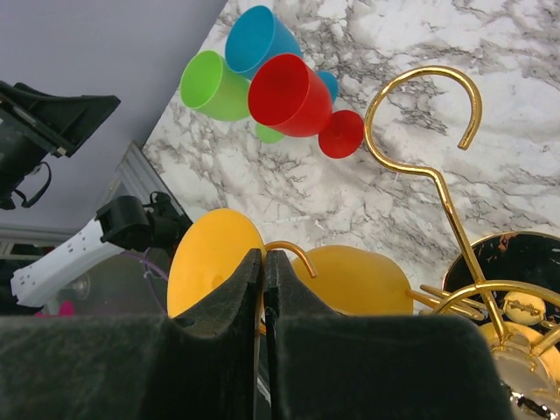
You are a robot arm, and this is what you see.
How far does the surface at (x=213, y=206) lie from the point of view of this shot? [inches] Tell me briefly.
From the viewpoint of this photo, the surface at (x=213, y=206) is 25.6 in away.
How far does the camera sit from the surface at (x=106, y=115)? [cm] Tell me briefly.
From the lens, the surface at (x=106, y=115) is about 42.5 cm away.
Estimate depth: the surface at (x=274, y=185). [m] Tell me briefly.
The surface at (x=274, y=185) is at a depth of 0.573 m.
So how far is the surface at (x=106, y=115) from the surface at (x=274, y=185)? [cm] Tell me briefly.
The real-world distance between the surface at (x=106, y=115) and the surface at (x=274, y=185) is approximately 26.5 cm.
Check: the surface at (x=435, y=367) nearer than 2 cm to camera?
No
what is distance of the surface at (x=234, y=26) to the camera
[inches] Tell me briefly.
The surface at (x=234, y=26) appears at a camera distance of 17.2 in.
